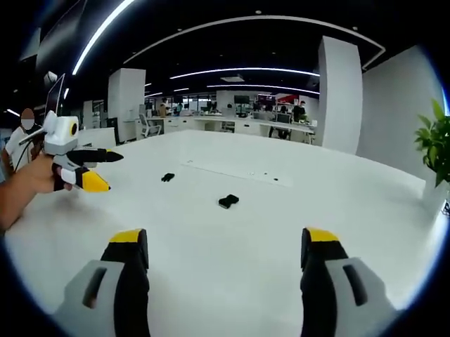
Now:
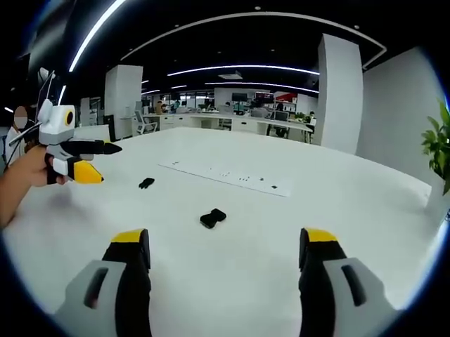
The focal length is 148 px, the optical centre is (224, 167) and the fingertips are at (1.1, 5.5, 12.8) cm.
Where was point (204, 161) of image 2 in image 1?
[214, 160]
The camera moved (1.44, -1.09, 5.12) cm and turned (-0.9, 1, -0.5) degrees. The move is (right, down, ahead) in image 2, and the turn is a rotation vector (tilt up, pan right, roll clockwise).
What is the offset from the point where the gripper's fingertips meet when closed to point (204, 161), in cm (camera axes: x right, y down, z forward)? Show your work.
Match in image 1: (214, 160)
Lens distortion: small
With the camera's turn undone = (214, 160) rotated by (0.9, -1, 0.5) degrees = (211, 158)
Shift in x = 211 - 204 = 7 px, too small to triangulate
Estimated depth ≈ 36.3 cm
Right of the camera = (x - centre x) * depth / focal length = (204 - 224) * 36.3 / 148 = -4.9 cm
Down from the camera = (y - centre y) * depth / focal length = (161 - 167) * 36.3 / 148 = -1.5 cm
Offset = (right, down, depth) - fingertips = (-4.9, -1.5, 36.3) - (1.1, 5.5, 12.8) = (-6.0, -7.0, 23.5) cm
If I closed now, would that point be between the fingertips? no
